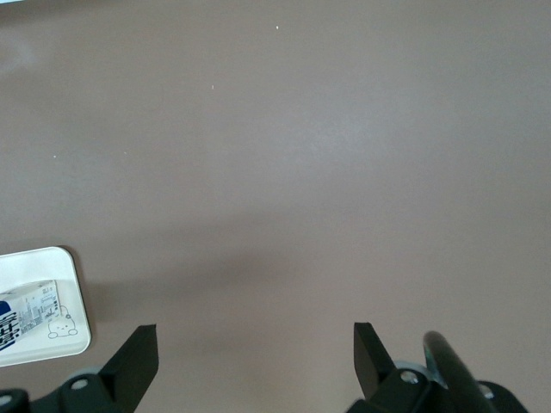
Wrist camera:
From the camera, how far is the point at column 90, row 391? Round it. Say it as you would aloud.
Ten centimetres.

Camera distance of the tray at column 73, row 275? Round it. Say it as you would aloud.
Sixty-four centimetres.

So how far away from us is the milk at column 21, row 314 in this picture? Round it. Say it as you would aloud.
Fifty-six centimetres.

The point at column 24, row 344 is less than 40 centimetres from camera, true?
No.

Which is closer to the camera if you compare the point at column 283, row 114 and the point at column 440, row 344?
The point at column 440, row 344.

